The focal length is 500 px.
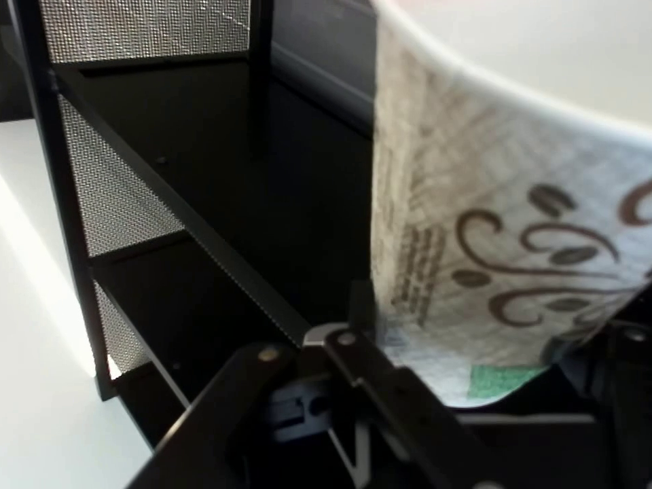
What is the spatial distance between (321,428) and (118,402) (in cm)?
100.7

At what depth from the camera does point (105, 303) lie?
0.873m

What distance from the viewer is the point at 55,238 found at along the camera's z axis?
133.4 centimetres

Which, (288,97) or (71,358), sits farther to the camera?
(71,358)

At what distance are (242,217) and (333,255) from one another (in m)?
0.087

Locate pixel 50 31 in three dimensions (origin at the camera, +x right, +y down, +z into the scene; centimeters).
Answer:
(-31.0, -24.1, 59.6)

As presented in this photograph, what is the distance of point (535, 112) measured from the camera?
64 millimetres

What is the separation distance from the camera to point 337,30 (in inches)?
25.55

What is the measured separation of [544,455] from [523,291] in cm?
3.0

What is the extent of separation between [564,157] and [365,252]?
358mm

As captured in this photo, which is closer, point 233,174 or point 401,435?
point 401,435

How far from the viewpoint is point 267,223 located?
436 millimetres

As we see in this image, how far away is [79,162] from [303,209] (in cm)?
39.7

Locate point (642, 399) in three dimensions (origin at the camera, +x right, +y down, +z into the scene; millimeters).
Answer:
(58, 28, 87)

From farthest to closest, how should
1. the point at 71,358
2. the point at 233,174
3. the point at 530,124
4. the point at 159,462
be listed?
the point at 71,358, the point at 233,174, the point at 159,462, the point at 530,124

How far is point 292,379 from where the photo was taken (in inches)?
4.54

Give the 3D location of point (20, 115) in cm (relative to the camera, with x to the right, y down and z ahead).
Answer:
(-99.0, -42.0, 172.3)

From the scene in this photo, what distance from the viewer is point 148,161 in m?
0.485

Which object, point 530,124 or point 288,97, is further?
point 288,97

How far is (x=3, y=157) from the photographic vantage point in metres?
1.561

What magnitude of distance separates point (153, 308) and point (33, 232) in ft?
2.589

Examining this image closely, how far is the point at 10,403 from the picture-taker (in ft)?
3.210

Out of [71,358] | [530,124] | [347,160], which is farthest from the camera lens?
[71,358]
